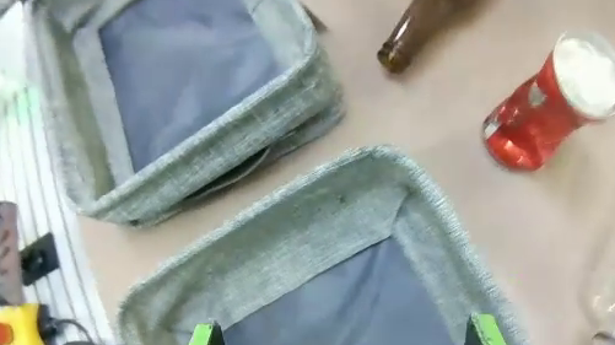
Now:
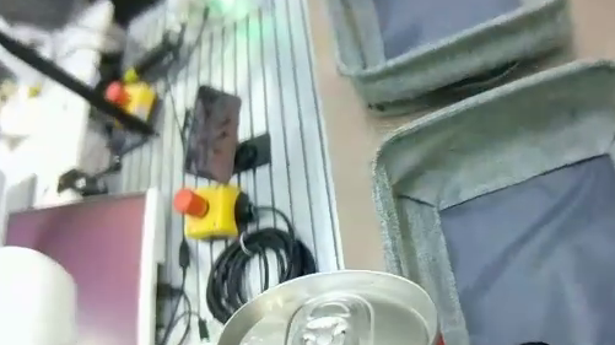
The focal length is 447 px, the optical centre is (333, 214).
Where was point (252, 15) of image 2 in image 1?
[19, 94]
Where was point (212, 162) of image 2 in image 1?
[2, 286]
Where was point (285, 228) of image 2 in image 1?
[88, 340]
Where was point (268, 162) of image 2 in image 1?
[57, 267]
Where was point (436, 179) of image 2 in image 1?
[201, 305]
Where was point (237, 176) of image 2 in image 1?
[33, 286]
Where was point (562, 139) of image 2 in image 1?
[335, 230]
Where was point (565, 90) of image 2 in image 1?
[322, 187]
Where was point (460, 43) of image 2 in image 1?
[190, 151]
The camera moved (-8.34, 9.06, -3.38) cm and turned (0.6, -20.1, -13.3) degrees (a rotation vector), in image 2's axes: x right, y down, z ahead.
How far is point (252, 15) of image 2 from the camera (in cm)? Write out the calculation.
Same point in image 1: (19, 94)
Lens distortion: too large to triangulate
Estimated depth: about 81.3 cm
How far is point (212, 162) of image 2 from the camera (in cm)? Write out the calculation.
Same point in image 1: (2, 286)
Lens distortion: too large to triangulate
Estimated depth: about 61.3 cm
